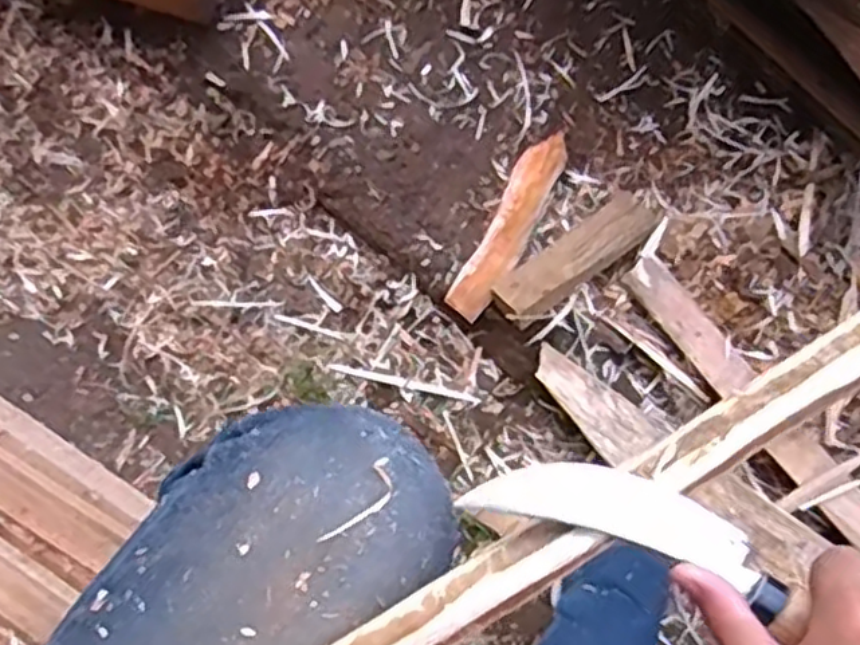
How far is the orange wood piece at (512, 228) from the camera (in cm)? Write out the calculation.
Edge pixels: (560, 132), (461, 317)
Physical size ≈ 26.2 cm
Size in pixels = √((560 − 461)² + (317 − 132)²) = 210 px
Focal length ≈ 860 px
Depth = focal length × physical size ÷ size in pixels = 860 × 26.2 ÷ 210 = 107.3 cm
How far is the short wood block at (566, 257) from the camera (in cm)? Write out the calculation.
Edge pixels: (503, 311), (647, 206)
Physical size ≈ 21.9 cm
Size in pixels = √((647 − 503)² + (311 − 206)²) = 178 px
Depth = focal length × physical size ÷ size in pixels = 860 × 21.9 ÷ 178 = 105.8 cm
